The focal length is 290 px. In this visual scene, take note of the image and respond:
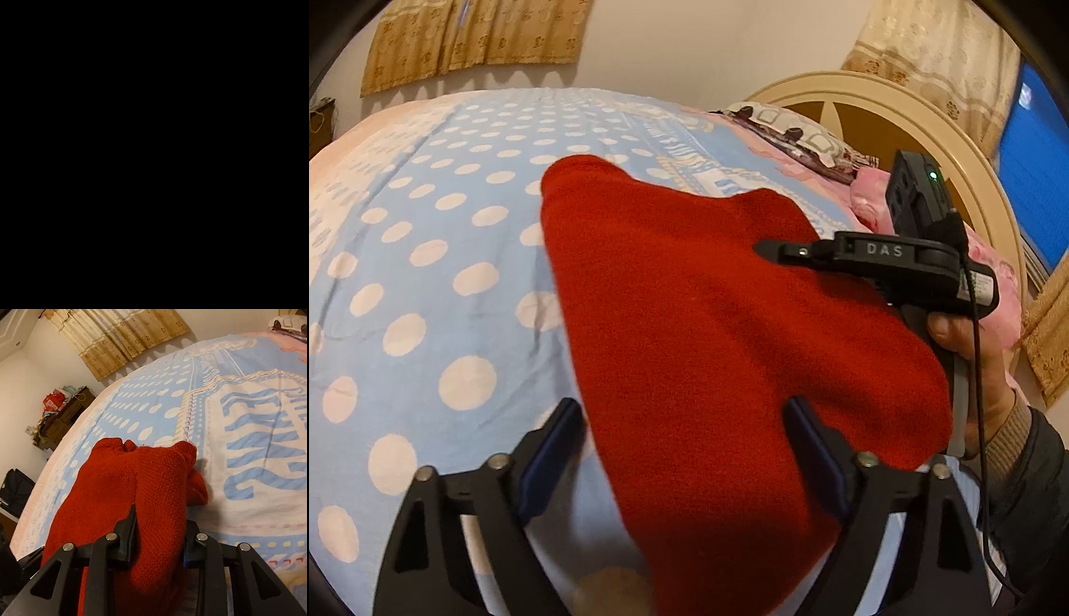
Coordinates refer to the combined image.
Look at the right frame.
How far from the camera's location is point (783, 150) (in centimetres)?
81.5

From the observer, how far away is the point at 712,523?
77mm

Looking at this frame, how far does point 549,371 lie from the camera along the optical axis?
127mm

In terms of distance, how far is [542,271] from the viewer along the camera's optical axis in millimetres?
166

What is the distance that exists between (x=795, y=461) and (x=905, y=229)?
0.19 metres

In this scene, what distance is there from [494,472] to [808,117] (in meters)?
1.51

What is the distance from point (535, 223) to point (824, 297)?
0.683 feet

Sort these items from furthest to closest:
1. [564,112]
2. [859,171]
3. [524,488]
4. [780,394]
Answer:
[859,171] > [564,112] > [780,394] > [524,488]

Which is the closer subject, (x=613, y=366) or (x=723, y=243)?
(x=613, y=366)

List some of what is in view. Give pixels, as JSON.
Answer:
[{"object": "curved headboard", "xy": [927, 124]}, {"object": "blue polka-dot bedspread", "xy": [428, 266]}]

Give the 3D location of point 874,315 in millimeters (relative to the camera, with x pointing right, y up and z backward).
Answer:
(111, 5, -140)

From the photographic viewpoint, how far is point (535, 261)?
0.553ft

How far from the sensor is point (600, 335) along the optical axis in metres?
0.11

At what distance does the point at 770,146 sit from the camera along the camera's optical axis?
2.629ft

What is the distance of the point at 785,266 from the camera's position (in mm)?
187

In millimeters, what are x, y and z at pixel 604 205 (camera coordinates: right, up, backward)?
(-47, 75, -167)

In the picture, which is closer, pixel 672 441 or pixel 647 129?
pixel 672 441

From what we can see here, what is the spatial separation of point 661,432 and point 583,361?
42mm
